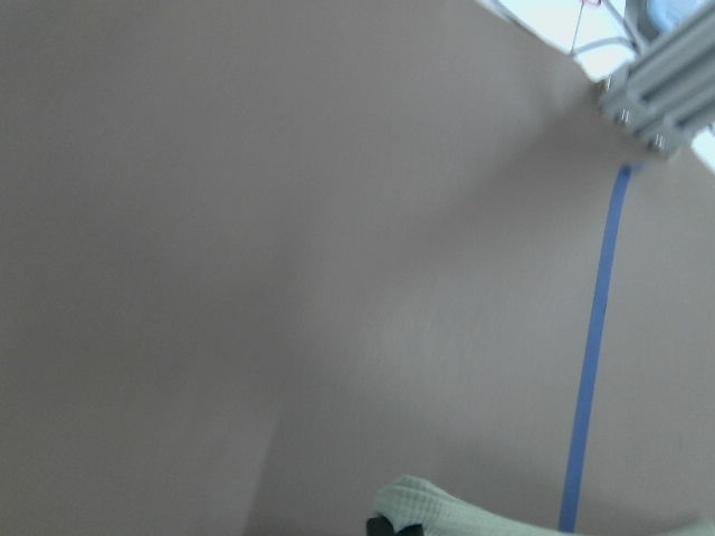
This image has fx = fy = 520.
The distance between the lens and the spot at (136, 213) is 0.227 m.
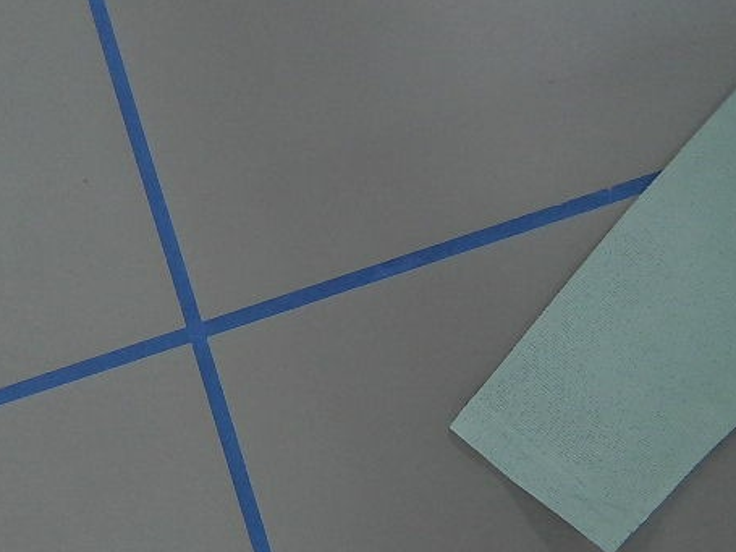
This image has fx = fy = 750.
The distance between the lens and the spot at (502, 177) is 0.471 m.
